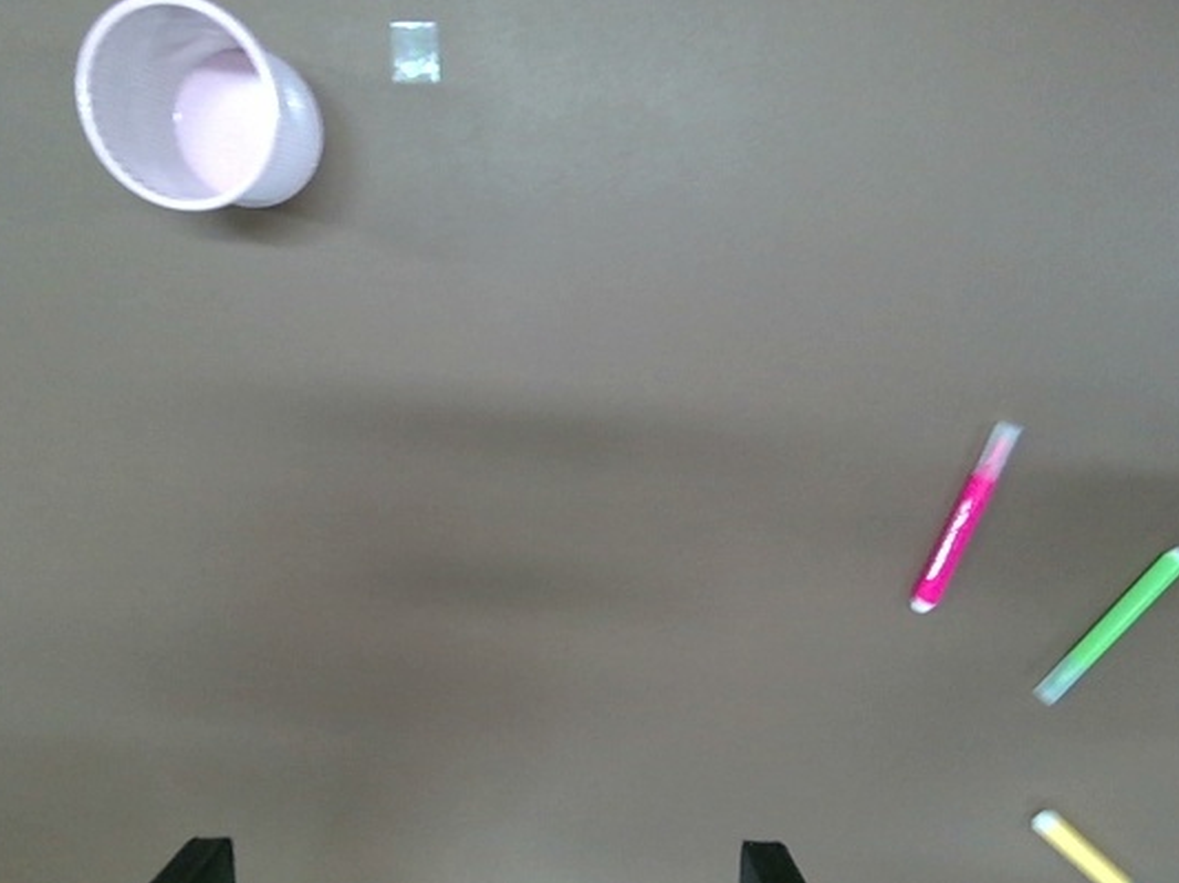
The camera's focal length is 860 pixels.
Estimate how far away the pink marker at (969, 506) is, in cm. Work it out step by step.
Actual size ≈ 13.4 cm
Edge pixels: (917, 612), (1011, 424)
Size in pixels = √((1011 - 917)² + (612 - 424)²) = 210 px
Depth = focal length × actual size / size in pixels = 860 × 13.4 / 210 = 54.9 cm
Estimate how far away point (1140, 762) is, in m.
0.624
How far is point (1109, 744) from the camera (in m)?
0.618
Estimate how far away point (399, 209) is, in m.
0.493
